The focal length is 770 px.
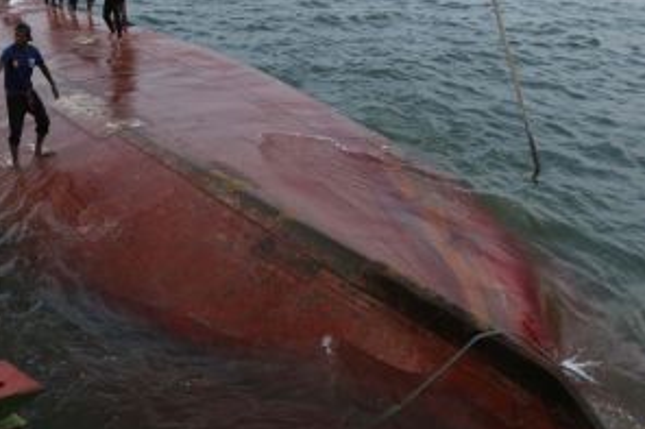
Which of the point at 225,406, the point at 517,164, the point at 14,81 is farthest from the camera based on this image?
the point at 517,164

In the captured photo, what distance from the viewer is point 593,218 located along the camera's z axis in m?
12.0

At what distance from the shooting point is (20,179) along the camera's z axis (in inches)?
393

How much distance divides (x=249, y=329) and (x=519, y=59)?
1621 cm

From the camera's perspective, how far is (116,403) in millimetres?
6692

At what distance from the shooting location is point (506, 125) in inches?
630

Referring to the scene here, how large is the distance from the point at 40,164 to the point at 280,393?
531 centimetres

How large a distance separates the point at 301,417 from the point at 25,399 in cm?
273

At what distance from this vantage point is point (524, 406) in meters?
6.34

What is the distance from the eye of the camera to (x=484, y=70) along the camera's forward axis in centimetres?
2017

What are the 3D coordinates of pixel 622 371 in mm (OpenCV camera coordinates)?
(2969, 1551, 8186)

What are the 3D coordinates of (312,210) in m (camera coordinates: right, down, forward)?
(-0.12, -0.06, 8.33)

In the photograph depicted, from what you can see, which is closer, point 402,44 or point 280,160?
point 280,160

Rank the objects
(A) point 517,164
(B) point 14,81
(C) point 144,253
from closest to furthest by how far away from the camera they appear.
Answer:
(C) point 144,253, (B) point 14,81, (A) point 517,164

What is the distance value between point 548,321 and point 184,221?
3.98m

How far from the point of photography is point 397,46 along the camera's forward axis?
2227cm

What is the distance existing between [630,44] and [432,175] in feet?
47.4

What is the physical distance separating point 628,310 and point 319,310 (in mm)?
4361

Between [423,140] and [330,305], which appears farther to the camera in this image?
[423,140]

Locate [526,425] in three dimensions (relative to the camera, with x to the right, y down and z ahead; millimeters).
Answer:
(1560, 1630, 6310)

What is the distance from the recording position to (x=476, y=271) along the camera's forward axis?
8.51 metres

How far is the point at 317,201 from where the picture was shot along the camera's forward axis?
8684mm

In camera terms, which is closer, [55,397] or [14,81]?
[55,397]
